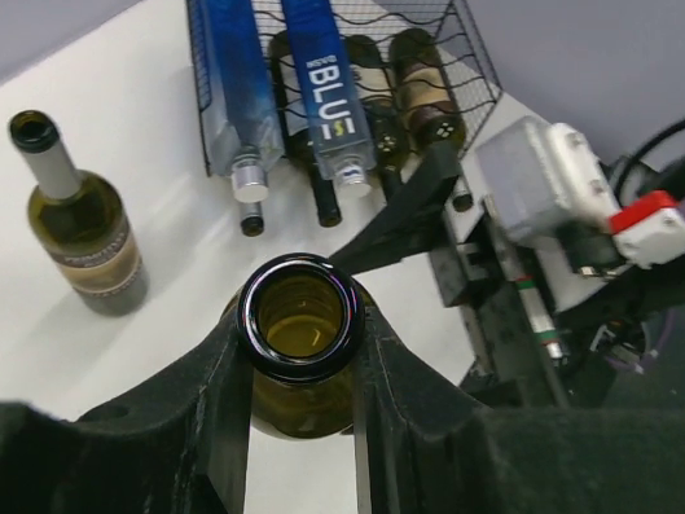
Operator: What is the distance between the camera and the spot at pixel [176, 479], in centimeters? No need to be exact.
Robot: about 7cm
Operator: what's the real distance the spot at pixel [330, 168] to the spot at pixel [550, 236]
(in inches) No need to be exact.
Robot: about 14in
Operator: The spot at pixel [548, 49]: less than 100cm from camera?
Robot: yep
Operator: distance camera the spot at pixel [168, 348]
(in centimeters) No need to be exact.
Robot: about 56cm
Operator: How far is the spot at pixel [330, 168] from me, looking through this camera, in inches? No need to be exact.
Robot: about 21in
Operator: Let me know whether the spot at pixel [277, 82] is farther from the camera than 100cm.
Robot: nope
